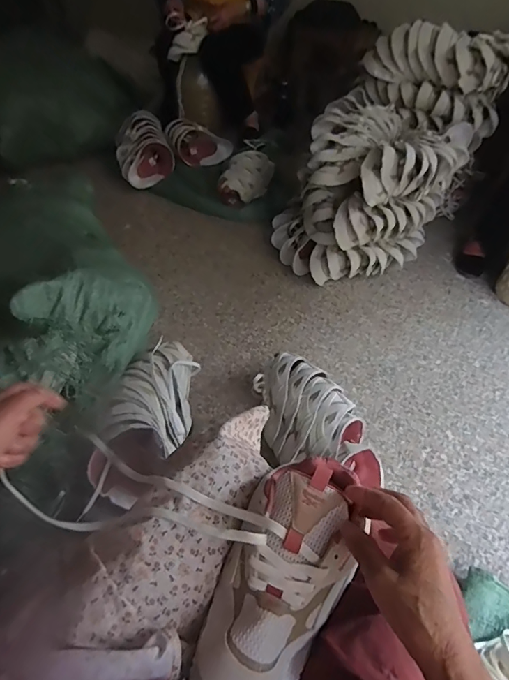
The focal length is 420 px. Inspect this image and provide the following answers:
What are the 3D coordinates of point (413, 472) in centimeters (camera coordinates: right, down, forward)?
(35.7, 29.8, 93.9)

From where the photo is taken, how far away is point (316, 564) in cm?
38.8

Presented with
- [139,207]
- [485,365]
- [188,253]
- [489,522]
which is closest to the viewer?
[489,522]

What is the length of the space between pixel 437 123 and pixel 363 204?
470mm

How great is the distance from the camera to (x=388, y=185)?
1.155 m

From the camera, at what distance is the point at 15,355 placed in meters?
0.702

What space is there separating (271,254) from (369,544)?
1.159 metres

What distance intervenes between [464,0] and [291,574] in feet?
7.575

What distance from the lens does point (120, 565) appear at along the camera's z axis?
400 millimetres

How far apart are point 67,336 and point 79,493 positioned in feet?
1.005

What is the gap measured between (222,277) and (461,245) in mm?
861

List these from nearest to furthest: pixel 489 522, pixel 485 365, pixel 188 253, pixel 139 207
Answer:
pixel 489 522, pixel 485 365, pixel 188 253, pixel 139 207

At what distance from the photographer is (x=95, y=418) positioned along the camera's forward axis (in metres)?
0.826

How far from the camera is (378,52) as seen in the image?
1360 millimetres

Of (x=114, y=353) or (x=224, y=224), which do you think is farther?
(x=224, y=224)

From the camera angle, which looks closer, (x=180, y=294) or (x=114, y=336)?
(x=114, y=336)

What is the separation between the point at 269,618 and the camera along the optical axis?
0.369m

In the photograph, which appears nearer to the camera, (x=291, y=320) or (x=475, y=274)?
(x=291, y=320)

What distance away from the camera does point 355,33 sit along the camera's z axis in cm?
193.8

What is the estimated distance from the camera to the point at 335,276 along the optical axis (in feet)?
4.342

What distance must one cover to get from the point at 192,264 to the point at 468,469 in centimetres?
96.8

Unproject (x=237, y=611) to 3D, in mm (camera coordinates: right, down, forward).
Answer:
(-16, 251, 390)

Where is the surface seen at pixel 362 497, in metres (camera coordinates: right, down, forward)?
(0.101, 0.147, 0.392)
